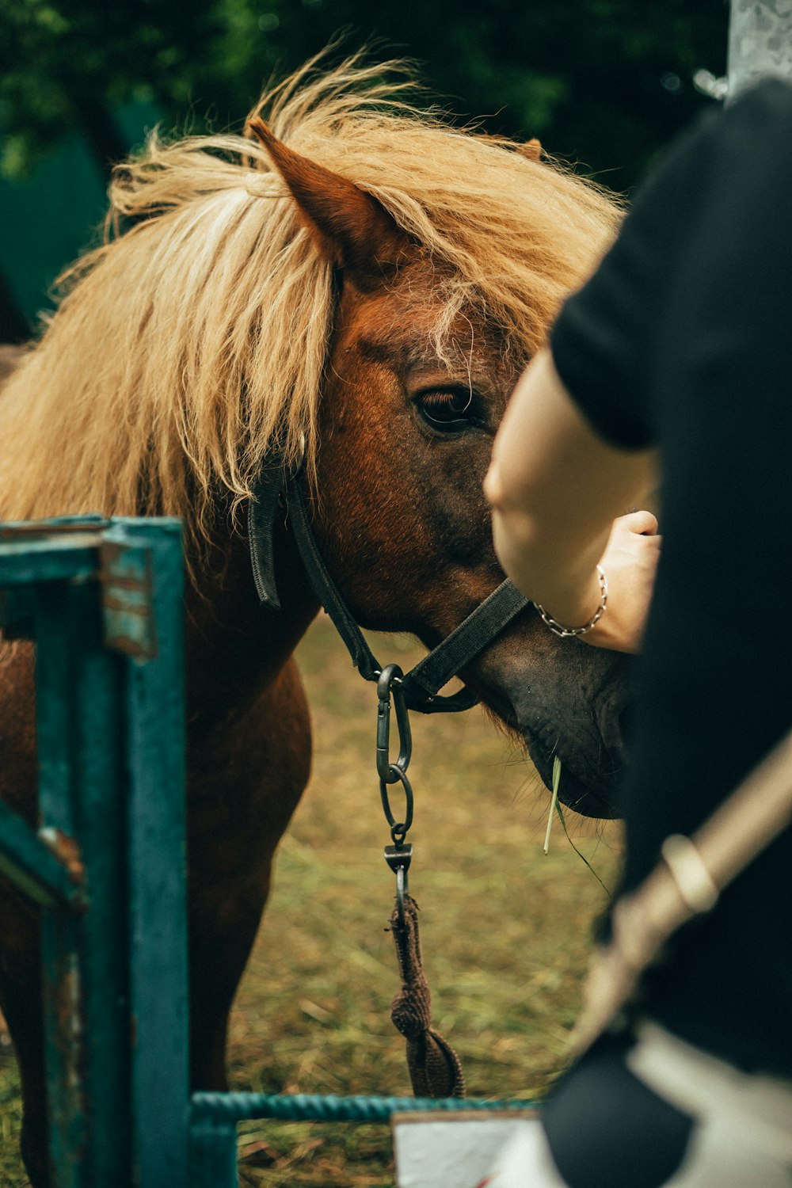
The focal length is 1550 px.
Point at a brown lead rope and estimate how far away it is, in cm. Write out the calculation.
Position in the image: (419, 1014)
Edge pixels: (405, 891), (438, 1095)
Size in pixels = sqrt((438 - 405)^2 + (1095 - 891)^2) = 207 px
Physical size: about 15.4 cm
Distance from the camera = focal length * physical size / size in pixels = 1550 * 15.4 / 207 = 115.3 cm
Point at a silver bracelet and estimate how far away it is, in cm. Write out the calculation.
Position in the image: (587, 626)
Edge pixels: (552, 631), (607, 591)
Size in pixels = sqrt((607 - 552)^2 + (631 - 591)^2) = 68 px
Physical size: about 4.5 cm
Distance from the camera = focal length * physical size / size in pixels = 1550 * 4.5 / 68 = 102.6 cm
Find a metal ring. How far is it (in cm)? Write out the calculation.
Position in the image: (387, 803)
Edge pixels: (394, 764), (399, 840)
Size in pixels = sqrt((399 - 394)^2 + (840 - 764)^2) = 76 px
Physical size: about 5.7 cm
Distance from the camera = focal length * physical size / size in pixels = 1550 * 5.7 / 76 = 116.2 cm
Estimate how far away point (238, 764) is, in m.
1.37
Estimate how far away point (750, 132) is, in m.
0.68
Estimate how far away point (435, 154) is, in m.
1.23
